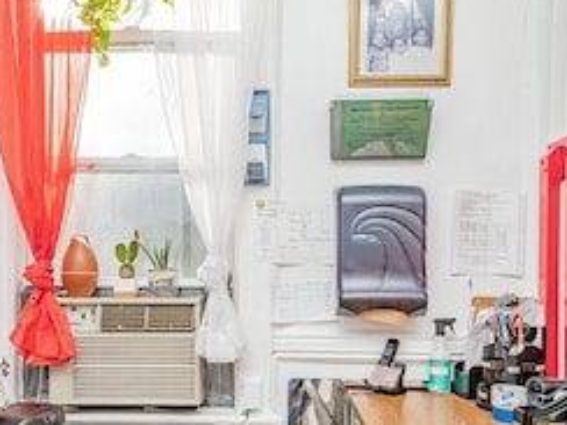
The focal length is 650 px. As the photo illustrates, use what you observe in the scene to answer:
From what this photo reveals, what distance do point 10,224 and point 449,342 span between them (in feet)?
5.43

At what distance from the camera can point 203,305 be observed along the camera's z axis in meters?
2.36

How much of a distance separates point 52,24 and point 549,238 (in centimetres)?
188

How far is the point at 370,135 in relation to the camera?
2302 millimetres

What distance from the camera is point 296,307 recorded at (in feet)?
7.66

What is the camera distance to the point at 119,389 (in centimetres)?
226

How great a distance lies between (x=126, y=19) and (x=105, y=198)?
0.64 metres

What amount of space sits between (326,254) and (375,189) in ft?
0.94

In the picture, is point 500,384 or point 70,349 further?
point 70,349

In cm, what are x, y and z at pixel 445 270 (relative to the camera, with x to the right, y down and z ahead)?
(57, 22, 232)

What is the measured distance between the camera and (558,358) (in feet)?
6.67

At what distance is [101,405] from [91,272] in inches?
19.0

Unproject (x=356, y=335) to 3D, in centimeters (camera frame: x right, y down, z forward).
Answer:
(26, 46, 231)

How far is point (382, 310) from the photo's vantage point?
2228 mm

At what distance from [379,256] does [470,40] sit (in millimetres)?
836

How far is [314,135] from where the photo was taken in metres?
2.39

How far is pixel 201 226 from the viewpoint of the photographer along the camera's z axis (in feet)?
7.70

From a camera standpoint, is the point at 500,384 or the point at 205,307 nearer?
the point at 500,384

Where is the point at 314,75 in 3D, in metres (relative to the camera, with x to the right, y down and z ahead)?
(0.11, -0.47, 2.41)

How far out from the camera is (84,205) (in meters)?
2.49
